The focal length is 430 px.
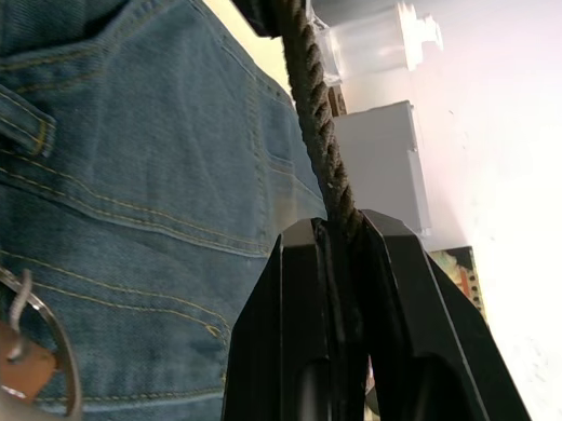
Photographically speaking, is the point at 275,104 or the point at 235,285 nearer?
the point at 235,285

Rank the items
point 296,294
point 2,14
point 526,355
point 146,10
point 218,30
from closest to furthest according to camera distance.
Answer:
point 296,294 → point 2,14 → point 146,10 → point 218,30 → point 526,355

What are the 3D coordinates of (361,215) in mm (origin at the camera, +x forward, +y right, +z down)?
(82, 16, 1)

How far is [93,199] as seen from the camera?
17.8 cm

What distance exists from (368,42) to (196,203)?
0.41m

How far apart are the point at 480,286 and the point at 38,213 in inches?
24.46

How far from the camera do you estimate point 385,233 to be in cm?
7.2

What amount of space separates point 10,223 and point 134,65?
0.11m

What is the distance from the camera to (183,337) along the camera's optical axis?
0.21 m

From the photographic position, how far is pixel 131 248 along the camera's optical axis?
0.20 m

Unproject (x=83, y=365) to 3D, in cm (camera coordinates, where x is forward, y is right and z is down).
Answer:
(15.6, -7.1, 5.6)

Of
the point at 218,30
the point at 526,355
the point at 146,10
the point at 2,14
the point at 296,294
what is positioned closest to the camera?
the point at 296,294

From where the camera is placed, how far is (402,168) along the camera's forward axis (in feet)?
1.89

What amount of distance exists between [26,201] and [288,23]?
0.376 ft

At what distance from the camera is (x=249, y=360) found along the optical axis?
0.06m

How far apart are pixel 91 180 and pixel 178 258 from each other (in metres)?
0.07

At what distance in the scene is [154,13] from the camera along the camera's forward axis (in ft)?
0.78

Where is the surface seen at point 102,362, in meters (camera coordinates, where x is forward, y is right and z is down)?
(0.164, -0.068, 0.058)

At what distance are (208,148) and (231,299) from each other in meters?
0.10

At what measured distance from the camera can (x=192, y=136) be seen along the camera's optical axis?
26.7 centimetres

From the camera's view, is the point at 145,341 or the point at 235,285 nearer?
the point at 145,341

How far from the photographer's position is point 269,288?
0.07 metres

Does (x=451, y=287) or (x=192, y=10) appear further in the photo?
(x=192, y=10)
